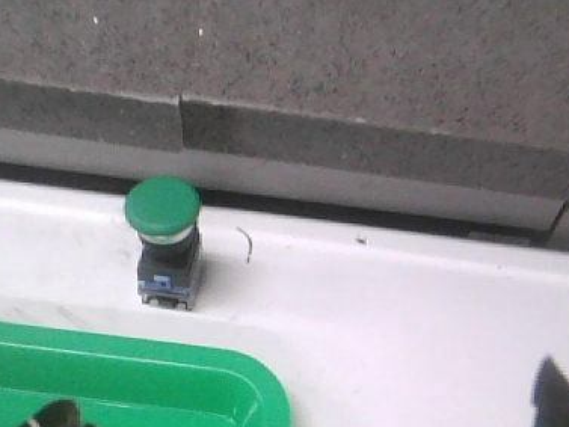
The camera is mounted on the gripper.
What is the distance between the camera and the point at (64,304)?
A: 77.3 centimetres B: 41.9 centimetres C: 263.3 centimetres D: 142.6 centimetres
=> B
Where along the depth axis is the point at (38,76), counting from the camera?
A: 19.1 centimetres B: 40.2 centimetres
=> B
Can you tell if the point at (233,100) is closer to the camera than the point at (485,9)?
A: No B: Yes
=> B
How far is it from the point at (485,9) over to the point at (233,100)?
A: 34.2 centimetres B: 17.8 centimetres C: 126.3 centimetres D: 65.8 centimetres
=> B
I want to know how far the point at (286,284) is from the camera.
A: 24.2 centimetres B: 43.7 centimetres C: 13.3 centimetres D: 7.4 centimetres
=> B
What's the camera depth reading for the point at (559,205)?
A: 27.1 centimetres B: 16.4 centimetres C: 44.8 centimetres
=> C
